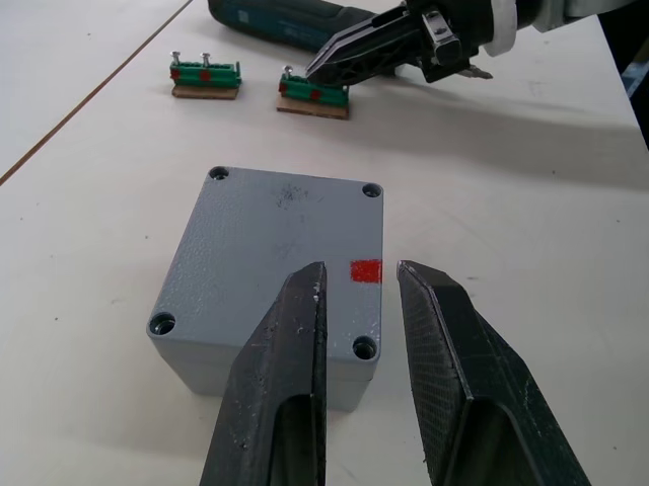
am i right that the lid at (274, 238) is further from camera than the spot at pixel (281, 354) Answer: yes
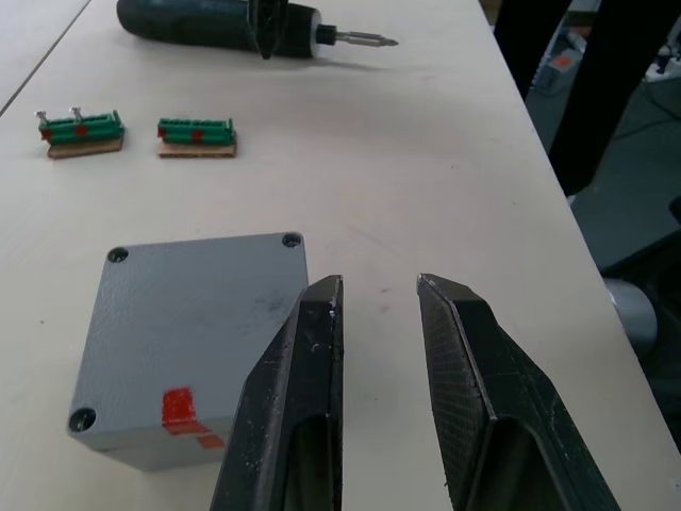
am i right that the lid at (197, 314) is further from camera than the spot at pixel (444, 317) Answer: yes
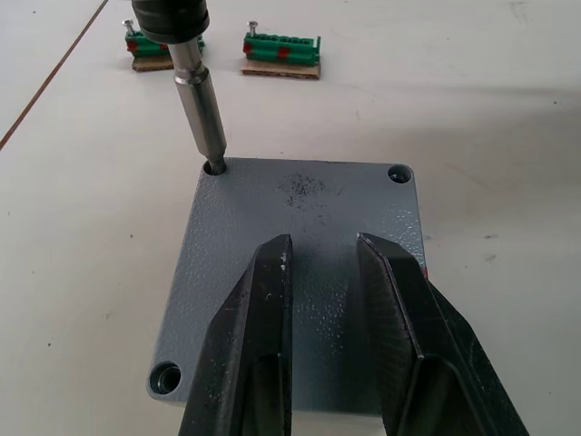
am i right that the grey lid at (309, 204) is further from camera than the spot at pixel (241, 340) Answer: yes
